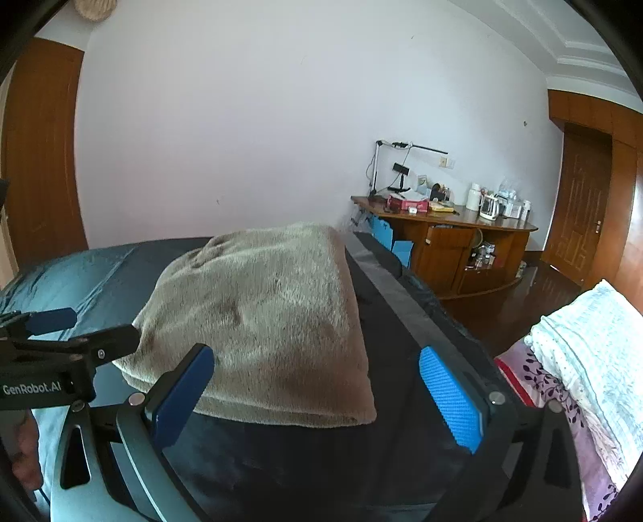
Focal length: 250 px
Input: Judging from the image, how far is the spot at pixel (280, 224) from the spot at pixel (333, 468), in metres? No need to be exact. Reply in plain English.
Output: Measured point to point, the spot at pixel (280, 224) and the spot at pixel (333, 468) are 1.63 metres apart.
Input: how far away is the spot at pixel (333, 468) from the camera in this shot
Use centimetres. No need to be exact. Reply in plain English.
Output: Measured from the camera, the spot at pixel (333, 468) is 16 centimetres away.
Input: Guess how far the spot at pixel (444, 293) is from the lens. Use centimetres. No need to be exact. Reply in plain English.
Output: The spot at pixel (444, 293) is at a depth of 162 centimetres.
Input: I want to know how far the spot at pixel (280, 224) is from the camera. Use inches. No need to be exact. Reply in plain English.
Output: From the lens, the spot at pixel (280, 224) is about 66 inches away.
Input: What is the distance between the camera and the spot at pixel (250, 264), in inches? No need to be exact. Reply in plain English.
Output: Seen from the camera, the spot at pixel (250, 264) lies at a depth of 11 inches.
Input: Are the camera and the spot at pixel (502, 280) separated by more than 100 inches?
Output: nope
